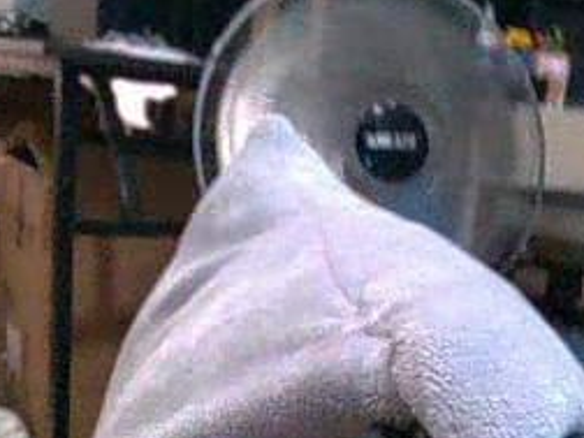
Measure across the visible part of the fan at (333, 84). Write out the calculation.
Physical size ≈ 39.7 cm
Endpoints: (212, 51), (541, 141)
Size in pixels = √((541 − 212)² + (141 − 51)²) = 341 px
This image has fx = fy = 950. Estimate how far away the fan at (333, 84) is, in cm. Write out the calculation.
Depth = focal length × physical size / size in pixels = 950 × 39.7 / 341 = 110.6 cm
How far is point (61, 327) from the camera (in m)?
1.144
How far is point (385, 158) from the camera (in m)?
1.056
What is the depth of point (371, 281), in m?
0.117
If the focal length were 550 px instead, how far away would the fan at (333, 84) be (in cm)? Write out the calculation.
Depth = focal length × physical size / size in pixels = 550 × 39.7 / 341 = 64.0 cm
